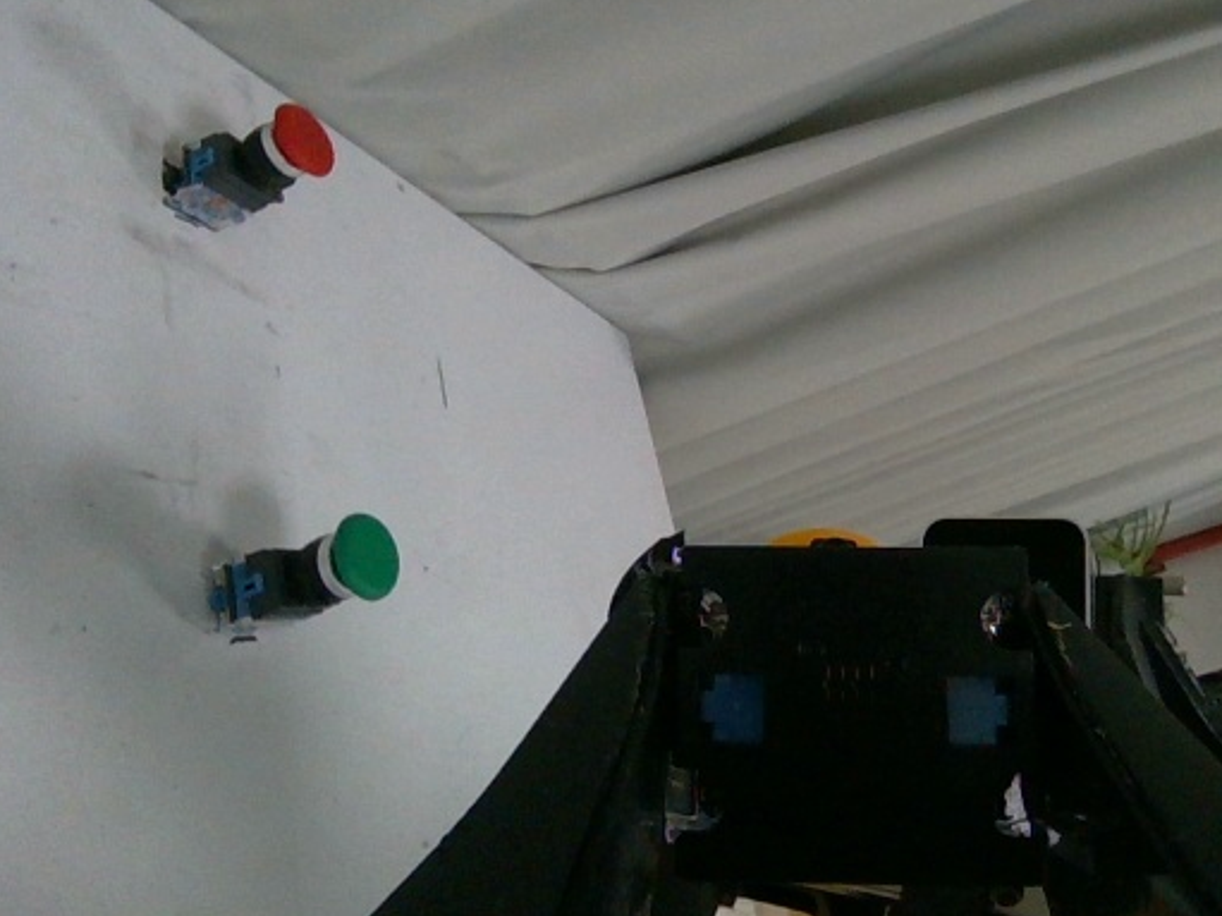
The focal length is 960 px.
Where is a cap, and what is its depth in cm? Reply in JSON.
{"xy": [364, 551], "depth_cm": 40.1}
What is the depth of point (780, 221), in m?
0.864
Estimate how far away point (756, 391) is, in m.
1.126
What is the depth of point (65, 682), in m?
0.333
